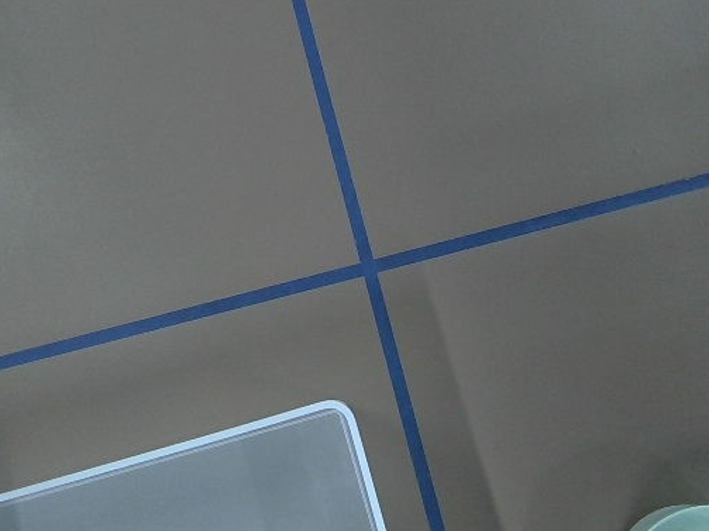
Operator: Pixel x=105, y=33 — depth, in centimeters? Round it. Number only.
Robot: 51
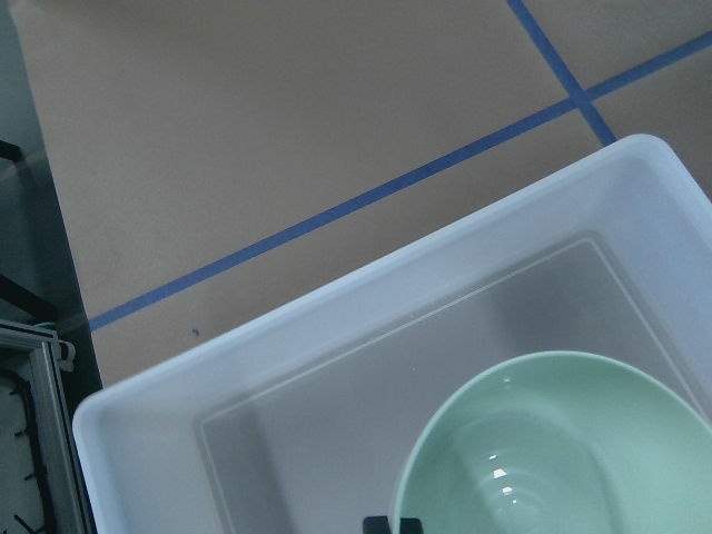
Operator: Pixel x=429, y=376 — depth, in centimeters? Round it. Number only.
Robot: 33
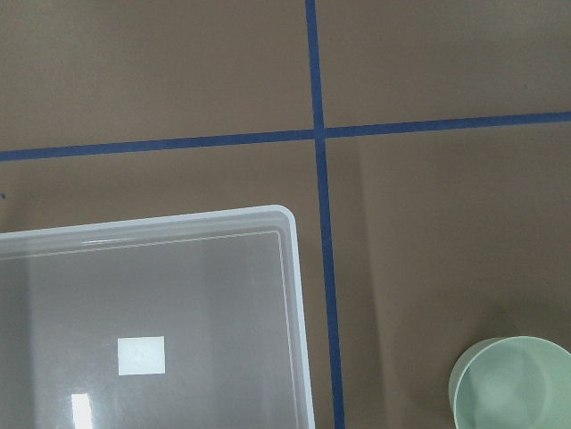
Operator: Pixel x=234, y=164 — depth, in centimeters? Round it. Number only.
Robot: 41
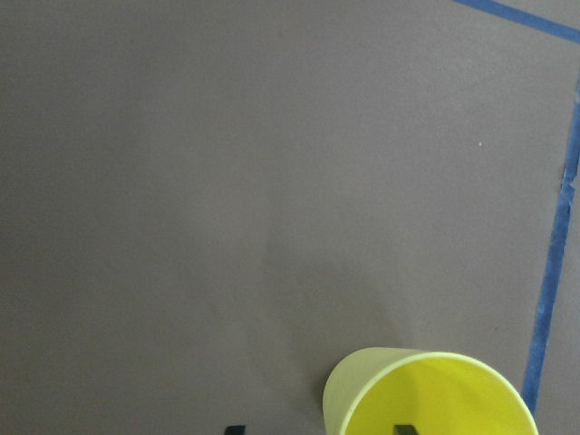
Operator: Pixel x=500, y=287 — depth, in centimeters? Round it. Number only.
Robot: 25
